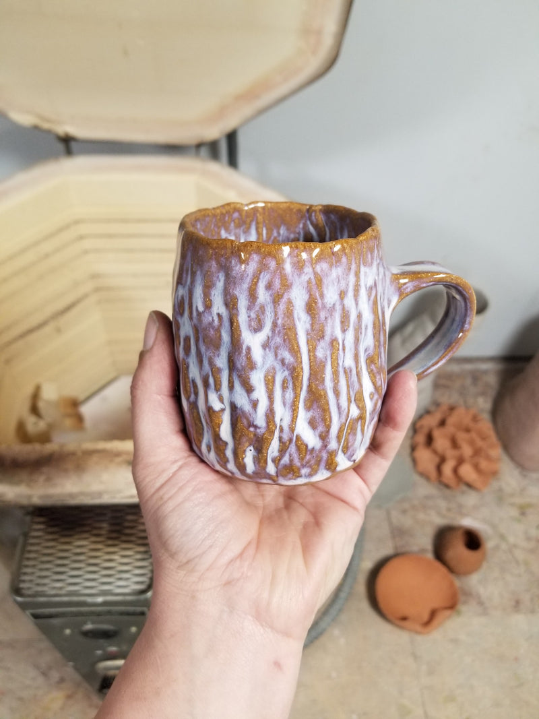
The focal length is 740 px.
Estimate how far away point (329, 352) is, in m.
0.345
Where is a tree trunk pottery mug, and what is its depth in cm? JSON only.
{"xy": [293, 335], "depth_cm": 33.9}
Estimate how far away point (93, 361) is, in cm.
68.3
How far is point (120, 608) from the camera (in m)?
0.473
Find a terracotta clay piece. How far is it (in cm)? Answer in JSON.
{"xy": [455, 447], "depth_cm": 72.1}
